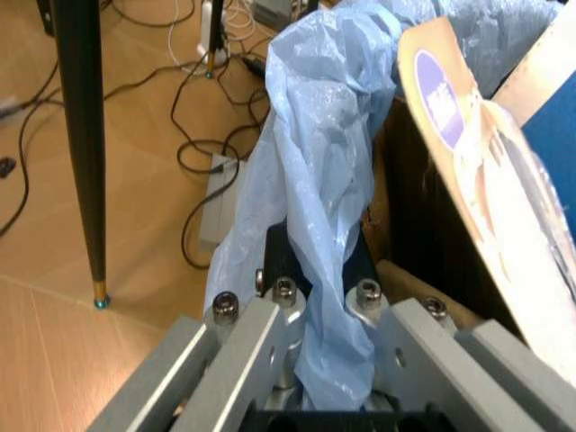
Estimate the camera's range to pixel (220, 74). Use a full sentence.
Measured from the camera, pixel (220, 74) is 119.7 cm away.
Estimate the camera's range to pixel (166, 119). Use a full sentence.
Measured from the camera, pixel (166, 119) is 102.2 cm away.
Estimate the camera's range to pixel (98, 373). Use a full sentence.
Measured from the camera, pixel (98, 373) is 65.9 cm away.
